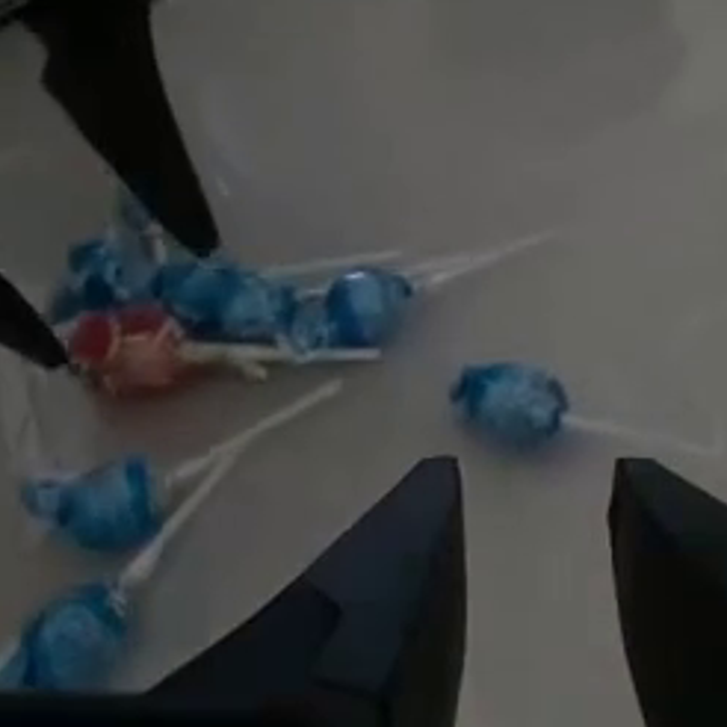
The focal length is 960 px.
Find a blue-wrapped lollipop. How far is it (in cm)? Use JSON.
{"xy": [509, 397], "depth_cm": 24.3}
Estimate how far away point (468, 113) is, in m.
0.358
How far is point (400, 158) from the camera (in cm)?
34.5
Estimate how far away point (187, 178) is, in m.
0.257
